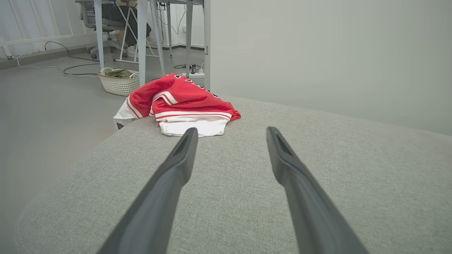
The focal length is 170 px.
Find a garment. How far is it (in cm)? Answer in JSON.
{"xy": [183, 100], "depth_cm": 35.8}
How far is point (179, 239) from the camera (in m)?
0.199
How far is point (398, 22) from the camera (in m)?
0.494
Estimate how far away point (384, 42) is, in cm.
53.1
